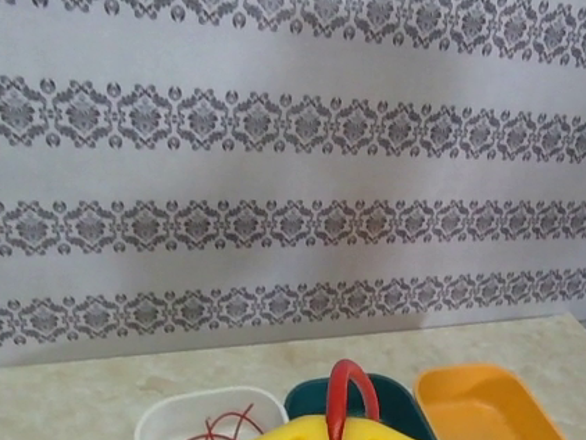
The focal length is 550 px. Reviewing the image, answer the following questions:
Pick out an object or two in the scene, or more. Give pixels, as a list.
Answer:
- red cable [339,397]

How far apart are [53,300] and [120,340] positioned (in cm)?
10.4

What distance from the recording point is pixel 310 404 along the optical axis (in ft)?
2.12

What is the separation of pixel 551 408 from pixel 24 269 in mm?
726

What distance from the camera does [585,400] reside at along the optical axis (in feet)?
2.55

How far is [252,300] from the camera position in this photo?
2.474 ft

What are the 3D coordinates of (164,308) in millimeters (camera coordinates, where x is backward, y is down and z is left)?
(-722, 117, 167)

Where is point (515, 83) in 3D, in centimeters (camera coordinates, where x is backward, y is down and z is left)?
(-68.2, -17.2, -28.3)

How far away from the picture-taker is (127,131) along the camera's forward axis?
0.59 metres

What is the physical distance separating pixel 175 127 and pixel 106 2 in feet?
0.45

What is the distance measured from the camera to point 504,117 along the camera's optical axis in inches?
27.75

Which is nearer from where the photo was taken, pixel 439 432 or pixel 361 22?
pixel 361 22

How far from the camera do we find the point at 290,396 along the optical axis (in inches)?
25.01

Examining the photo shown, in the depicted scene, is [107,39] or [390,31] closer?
[107,39]

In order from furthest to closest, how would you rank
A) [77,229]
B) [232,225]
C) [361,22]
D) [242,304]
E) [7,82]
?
[242,304]
[232,225]
[77,229]
[361,22]
[7,82]

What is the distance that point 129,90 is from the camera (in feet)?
1.87

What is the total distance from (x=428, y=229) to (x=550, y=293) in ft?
1.04

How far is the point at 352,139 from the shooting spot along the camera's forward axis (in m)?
0.67
